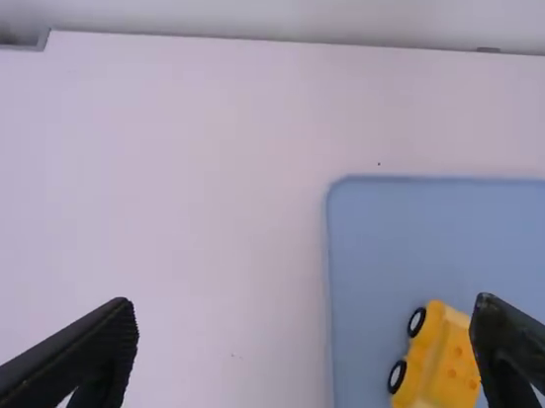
Of the right or left border of the picture, which does the yellow-orange block car at pixel x=439, y=359 sit away from?
=> left
If this photo were cut into a left photo and a right photo, which one, right or left, would the blue tray at pixel x=427, y=230 mostly be missing from?
=> left
Turning the photo 90 degrees so its right edge becomes the bottom, would the yellow-orange block car at pixel x=439, y=359 be below or above the gripper?
=> below
